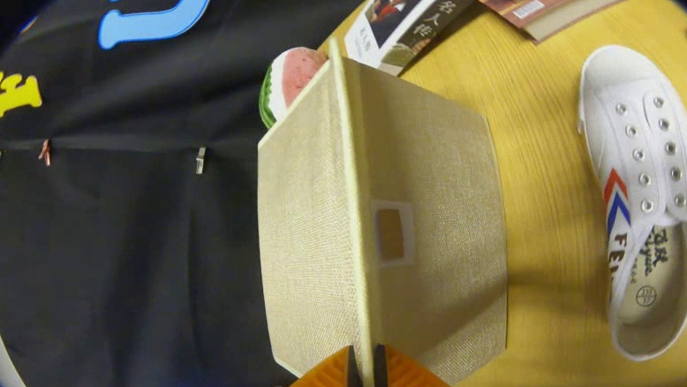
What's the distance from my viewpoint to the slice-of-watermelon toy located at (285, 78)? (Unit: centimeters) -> 51.5 cm
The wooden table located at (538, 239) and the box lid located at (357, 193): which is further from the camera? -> The wooden table
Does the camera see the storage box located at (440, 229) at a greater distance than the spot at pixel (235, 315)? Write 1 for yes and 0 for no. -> 0
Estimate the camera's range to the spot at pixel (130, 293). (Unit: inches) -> 28.5 in
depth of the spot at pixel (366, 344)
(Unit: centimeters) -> 12.3 cm
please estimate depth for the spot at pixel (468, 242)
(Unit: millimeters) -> 197 mm
